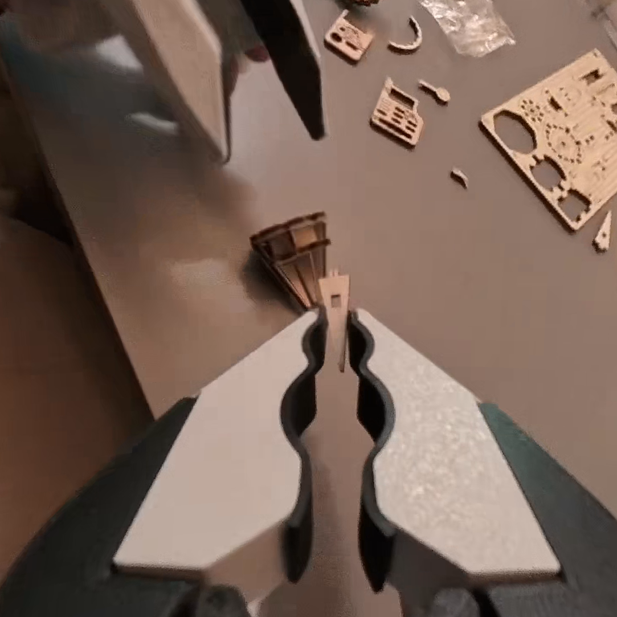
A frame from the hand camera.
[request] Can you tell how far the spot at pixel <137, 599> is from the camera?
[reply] 2.3 in
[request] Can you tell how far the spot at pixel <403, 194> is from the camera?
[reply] 9.7 in
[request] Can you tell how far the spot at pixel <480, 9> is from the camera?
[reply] 12.8 in
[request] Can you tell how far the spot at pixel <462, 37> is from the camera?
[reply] 12.3 in
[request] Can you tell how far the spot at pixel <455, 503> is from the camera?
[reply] 2.7 in
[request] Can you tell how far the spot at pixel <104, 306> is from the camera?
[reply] 7.2 in
